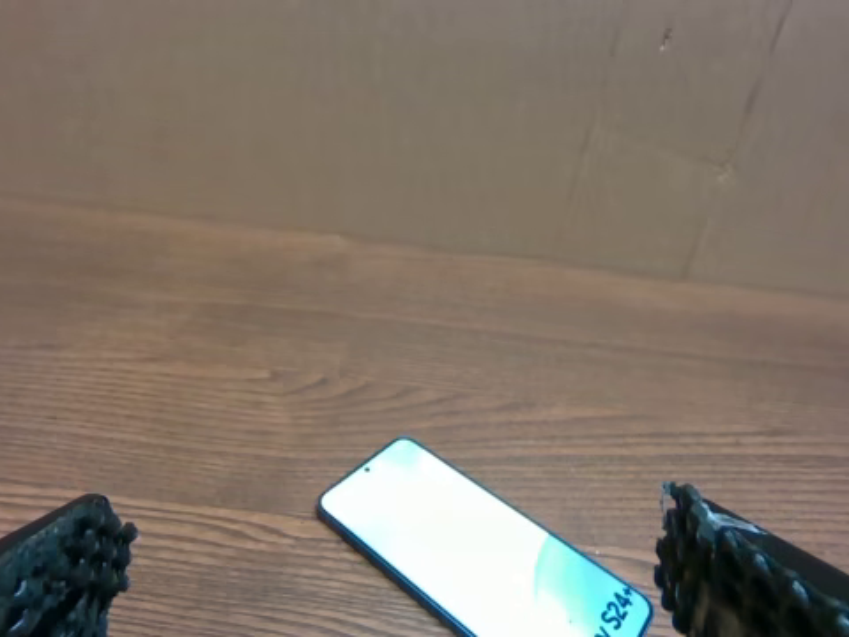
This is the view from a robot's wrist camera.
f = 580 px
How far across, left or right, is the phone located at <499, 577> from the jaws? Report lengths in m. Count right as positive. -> 0.048
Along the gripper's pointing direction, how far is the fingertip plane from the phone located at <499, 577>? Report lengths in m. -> 0.119
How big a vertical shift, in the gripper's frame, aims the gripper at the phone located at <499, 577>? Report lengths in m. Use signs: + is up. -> -0.156
